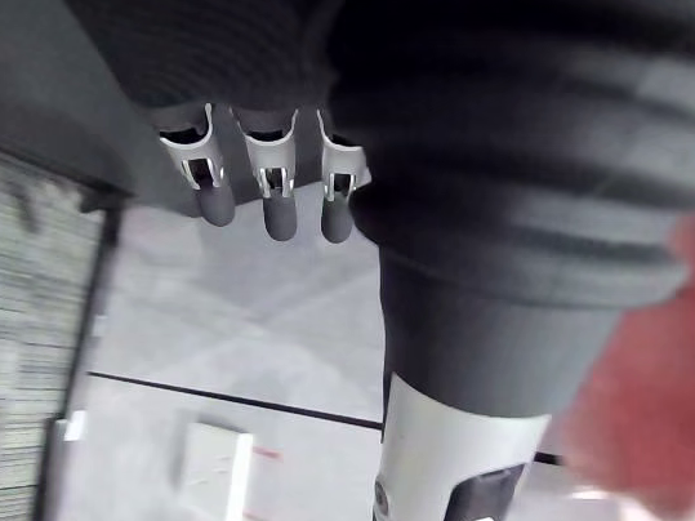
Prompt: Estimate, in the real 3D scene, the distance from the spot at pixel (552, 279) to the spot at pixel (408, 507). (in m) Return JSON.
Response: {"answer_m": 0.057}

Prompt: The spot at pixel (301, 495) is how far from the camera? (in m) Return JSON.
Response: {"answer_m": 0.370}

Prompt: Can you tell how far the spot at pixel (552, 279) is from the camera? (in m) Return JSON.
Response: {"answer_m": 0.056}

Prompt: Can you tell if the spot at pixel (408, 507) is more than 0.05 m away from the camera? Return JSON.
Response: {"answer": true}

